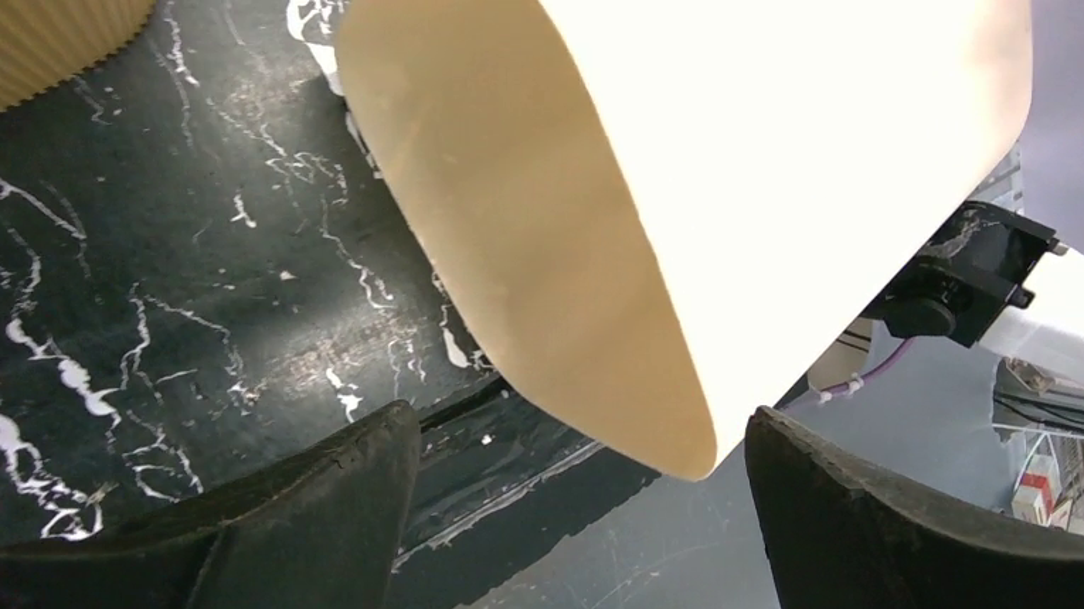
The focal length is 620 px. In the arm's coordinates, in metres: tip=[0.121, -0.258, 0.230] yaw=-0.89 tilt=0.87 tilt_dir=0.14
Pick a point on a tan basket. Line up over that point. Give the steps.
Tan basket: at (60, 34)
Spot straight below the gripper: (375, 324)
Offset right in the image ≈ -0.111 m
Offset up in the image ≈ 0.112 m
Image right, in the arm's axes = (cos(yaw), sin(yaw)) = (cos(-0.89), sin(-0.89)) = (0.629, -0.777)
Image up, in the arm's axes = (-sin(yaw), cos(yaw)) = (0.777, 0.629)
Move = offset right * image right + offset up * image up = -0.111 * (0.629, -0.777) + 0.112 * (0.777, 0.629) = (0.017, 0.157) m
Target = tip + move = (0.121, -0.258) + (0.017, 0.157) = (0.138, -0.101) m
Distance to move = sqrt(0.017^2 + 0.157^2) = 0.158 m
Lined up before moving (within 0.02 m)? 0.158 >= 0.02, so no
